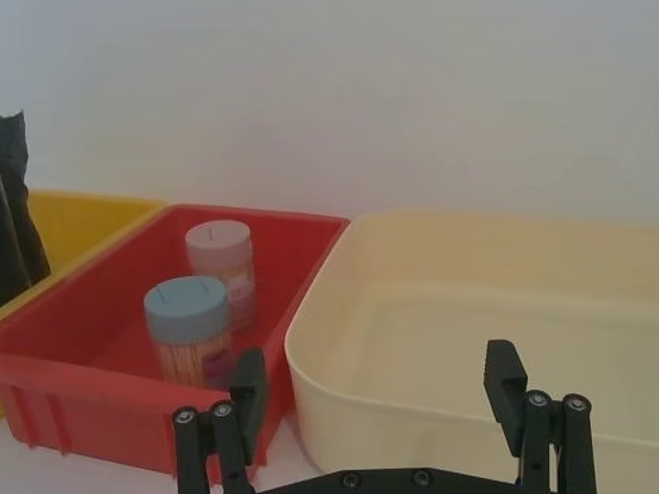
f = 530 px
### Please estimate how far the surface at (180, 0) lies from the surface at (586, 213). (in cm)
My estimate is 43.0 cm.

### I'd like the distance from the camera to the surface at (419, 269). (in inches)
That's 18.7 in.

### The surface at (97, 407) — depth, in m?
0.291 m or so.

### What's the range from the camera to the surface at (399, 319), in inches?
17.4 in.

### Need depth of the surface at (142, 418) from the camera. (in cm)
I'd say 28.6 cm.

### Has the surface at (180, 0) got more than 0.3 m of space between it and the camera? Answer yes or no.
yes

